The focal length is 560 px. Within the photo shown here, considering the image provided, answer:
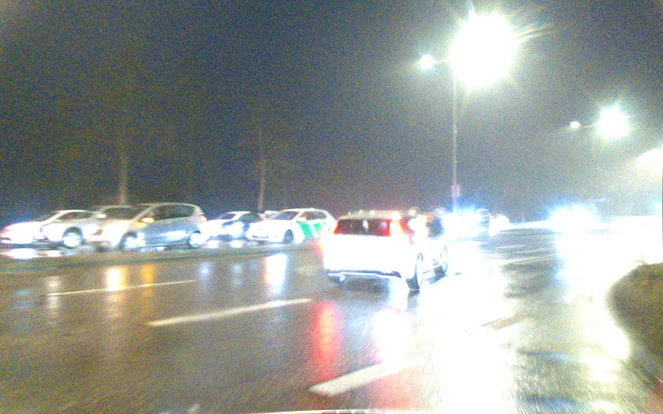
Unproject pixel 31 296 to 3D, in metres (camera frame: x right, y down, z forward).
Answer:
(-4.97, 1.44, 9.07)

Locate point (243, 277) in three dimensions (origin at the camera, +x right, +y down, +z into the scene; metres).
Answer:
(-1.99, 1.50, 11.96)

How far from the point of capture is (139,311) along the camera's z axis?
26.1 feet

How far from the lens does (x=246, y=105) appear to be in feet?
130

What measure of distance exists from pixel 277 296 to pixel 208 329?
2.74 metres

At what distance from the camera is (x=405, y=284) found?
32.8 ft

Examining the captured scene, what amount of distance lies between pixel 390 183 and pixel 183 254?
62257 millimetres

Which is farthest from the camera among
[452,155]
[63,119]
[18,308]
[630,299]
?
[63,119]

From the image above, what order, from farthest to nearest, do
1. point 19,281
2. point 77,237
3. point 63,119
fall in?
point 63,119 > point 77,237 > point 19,281

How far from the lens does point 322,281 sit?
10.3 m

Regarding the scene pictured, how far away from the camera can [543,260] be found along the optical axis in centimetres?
1693

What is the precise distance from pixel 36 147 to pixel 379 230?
3773 cm

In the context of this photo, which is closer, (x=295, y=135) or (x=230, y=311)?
(x=230, y=311)

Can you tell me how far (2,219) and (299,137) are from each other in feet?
104

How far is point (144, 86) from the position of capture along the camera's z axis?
106 feet

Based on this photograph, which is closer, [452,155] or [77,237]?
[77,237]

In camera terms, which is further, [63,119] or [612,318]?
[63,119]

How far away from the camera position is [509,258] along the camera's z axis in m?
17.4

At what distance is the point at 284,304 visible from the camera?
867 centimetres

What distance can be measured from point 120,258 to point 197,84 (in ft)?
116

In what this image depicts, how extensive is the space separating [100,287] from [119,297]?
1.18m

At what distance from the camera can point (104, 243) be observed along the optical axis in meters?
17.4

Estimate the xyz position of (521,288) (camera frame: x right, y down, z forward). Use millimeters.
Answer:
(3606, 1585, 10895)
